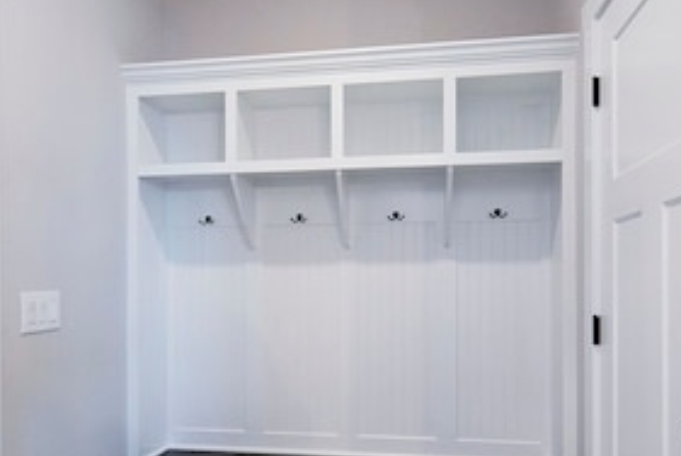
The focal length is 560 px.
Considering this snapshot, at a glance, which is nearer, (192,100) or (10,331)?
(10,331)

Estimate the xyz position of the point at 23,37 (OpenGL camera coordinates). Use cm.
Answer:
(-94, 55, -175)

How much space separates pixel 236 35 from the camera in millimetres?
2591

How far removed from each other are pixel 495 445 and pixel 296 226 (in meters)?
1.23

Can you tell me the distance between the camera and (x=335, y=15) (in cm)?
252

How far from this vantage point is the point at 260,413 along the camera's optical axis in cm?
235

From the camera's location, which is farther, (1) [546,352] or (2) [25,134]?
(1) [546,352]

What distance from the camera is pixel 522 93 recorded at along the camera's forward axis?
90.2 inches

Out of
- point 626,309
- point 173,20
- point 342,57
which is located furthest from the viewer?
point 173,20

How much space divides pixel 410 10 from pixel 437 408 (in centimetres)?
168

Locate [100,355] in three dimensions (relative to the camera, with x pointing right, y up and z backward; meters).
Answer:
(-0.88, -0.48, -2.01)

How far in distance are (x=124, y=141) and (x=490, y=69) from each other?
143cm

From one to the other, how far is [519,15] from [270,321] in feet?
5.42

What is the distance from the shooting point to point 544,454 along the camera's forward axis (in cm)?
214

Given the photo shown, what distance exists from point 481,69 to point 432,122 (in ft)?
1.10

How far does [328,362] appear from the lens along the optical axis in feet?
7.68

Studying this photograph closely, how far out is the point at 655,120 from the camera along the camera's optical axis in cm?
134

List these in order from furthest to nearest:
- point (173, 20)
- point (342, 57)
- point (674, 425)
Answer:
point (173, 20) > point (342, 57) > point (674, 425)

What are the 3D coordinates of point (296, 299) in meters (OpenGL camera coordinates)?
(-0.19, -0.33, -2.40)

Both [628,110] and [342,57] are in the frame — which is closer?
[628,110]

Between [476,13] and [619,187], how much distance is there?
1202 mm

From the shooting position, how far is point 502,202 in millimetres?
2279

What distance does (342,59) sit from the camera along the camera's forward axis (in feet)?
7.13
